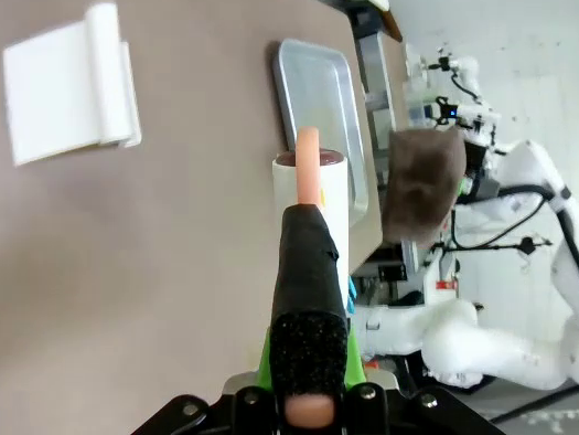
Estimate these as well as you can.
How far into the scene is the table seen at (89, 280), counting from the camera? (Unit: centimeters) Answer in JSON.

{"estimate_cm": 34.1}

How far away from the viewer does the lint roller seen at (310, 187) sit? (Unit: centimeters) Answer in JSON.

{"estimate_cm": 18.0}

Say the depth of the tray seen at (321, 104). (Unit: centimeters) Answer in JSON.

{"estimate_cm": 77.6}

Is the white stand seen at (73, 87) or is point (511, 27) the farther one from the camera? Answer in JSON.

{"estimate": "point (511, 27)"}

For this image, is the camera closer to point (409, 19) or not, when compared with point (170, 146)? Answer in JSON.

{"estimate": false}

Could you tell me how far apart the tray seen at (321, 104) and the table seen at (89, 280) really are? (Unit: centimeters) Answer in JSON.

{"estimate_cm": 57.7}

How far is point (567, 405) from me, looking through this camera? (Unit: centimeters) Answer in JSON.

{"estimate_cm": 273.0}

